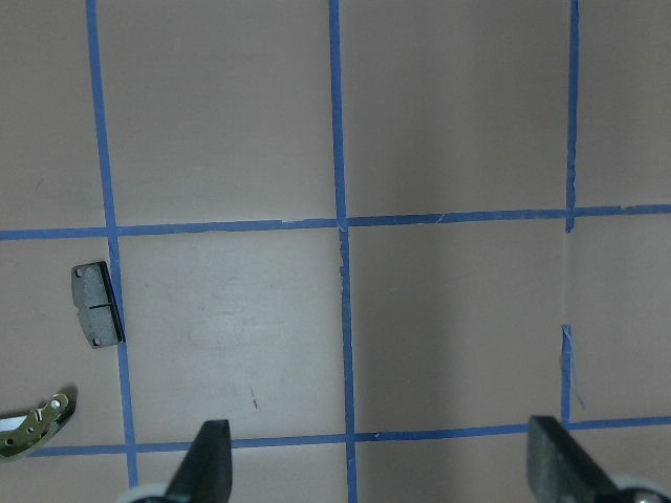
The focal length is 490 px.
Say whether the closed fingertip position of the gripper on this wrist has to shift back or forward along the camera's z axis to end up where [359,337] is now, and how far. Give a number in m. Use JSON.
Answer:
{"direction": "forward", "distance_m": 0.366}

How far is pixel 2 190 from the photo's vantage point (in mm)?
496

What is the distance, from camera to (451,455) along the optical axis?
546 mm

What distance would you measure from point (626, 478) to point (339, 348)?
0.37 metres

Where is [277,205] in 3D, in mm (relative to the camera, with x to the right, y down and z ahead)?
(-64, -50, 507)

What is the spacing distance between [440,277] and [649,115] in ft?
0.90

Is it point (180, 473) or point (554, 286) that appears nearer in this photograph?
point (180, 473)

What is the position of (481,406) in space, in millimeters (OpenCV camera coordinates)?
(159, 170, 540)

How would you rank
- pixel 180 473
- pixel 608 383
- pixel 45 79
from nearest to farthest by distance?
pixel 180 473
pixel 45 79
pixel 608 383

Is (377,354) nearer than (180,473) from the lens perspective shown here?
No

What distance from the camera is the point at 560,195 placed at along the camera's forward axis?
1.690 feet

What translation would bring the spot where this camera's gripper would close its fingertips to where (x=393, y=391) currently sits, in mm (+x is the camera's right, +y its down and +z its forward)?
(48, 94, 374)

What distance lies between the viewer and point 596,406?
54.5 cm

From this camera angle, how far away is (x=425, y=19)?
489mm

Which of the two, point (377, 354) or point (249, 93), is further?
point (377, 354)

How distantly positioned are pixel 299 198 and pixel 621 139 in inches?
13.53

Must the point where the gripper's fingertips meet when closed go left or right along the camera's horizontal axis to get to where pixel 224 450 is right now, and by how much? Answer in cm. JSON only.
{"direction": "left", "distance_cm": 4.5}

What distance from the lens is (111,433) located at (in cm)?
53.0

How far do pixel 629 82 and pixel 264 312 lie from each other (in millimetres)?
452

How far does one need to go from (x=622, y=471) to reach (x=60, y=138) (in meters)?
0.71

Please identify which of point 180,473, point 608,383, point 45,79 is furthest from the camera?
point 608,383

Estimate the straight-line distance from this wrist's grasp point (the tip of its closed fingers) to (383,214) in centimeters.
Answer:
36.7

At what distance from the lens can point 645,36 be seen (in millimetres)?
498

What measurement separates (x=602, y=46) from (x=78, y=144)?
0.55 meters

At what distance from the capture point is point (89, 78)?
1.595 ft

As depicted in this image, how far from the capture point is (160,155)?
1.631 feet

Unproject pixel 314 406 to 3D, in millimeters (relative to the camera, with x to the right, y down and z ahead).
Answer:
(-27, 168, 534)
